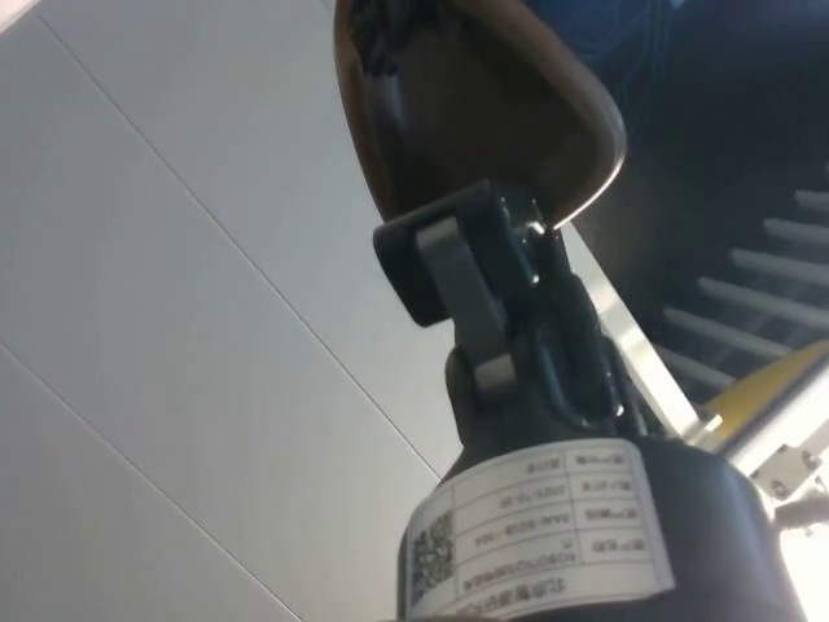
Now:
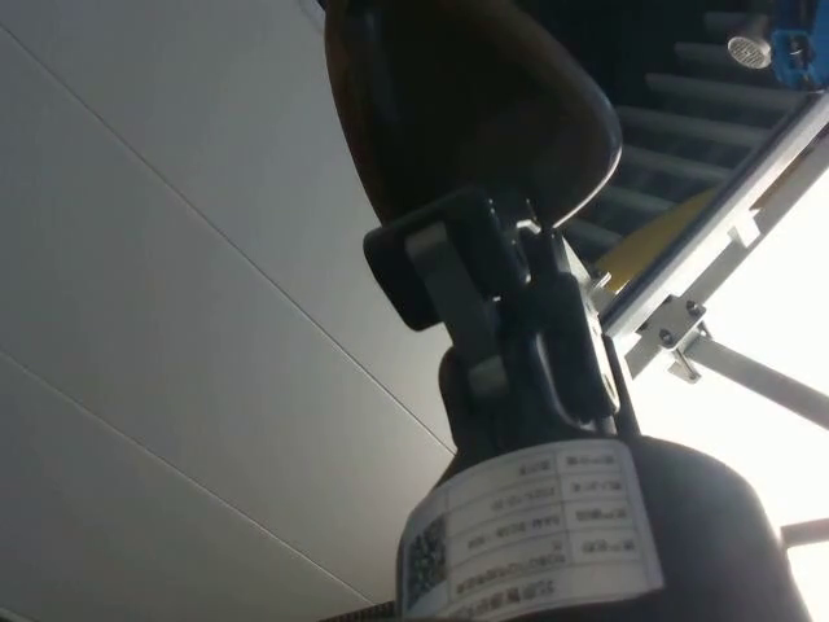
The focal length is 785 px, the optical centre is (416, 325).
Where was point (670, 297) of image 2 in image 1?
[784, 446]
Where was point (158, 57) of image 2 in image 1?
[284, 175]
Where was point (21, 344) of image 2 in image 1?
[125, 430]
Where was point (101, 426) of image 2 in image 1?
[188, 520]
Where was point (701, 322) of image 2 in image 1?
[817, 474]
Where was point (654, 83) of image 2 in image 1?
[774, 228]
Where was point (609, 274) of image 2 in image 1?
[719, 417]
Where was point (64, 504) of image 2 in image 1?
[142, 596]
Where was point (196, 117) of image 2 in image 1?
[312, 230]
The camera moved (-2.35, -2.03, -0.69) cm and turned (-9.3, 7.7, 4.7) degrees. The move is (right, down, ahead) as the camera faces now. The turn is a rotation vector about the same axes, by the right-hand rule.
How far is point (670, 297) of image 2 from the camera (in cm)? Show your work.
Match in image 1: (784, 446)
Lens distortion: small
With the camera's turn undone = (784, 446) rotated by (9.3, -7.7, -4.7) degrees = (663, 290)
Shift in x = 663 - 670 = -7 px, too small to triangulate
Depth ≈ 189.2 cm
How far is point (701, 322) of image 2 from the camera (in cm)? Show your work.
Match in image 1: (817, 474)
Lens distortion: small
With the camera's turn undone = (817, 474) rotated by (9.3, -7.7, -4.7) degrees = (692, 313)
Shift in x = 692 - 701 = -9 px, too small to triangulate
Depth ≈ 188.9 cm
